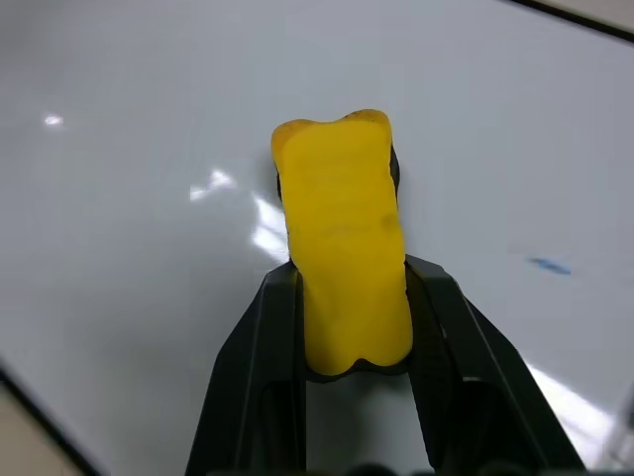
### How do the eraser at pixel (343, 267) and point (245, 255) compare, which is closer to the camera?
The eraser at pixel (343, 267)

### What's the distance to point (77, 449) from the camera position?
10.3 centimetres

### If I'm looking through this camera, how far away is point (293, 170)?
10.4 centimetres

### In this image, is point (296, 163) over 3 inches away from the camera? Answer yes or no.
Yes

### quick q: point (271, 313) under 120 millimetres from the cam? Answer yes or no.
Yes

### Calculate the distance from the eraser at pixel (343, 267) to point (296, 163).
3.2 centimetres

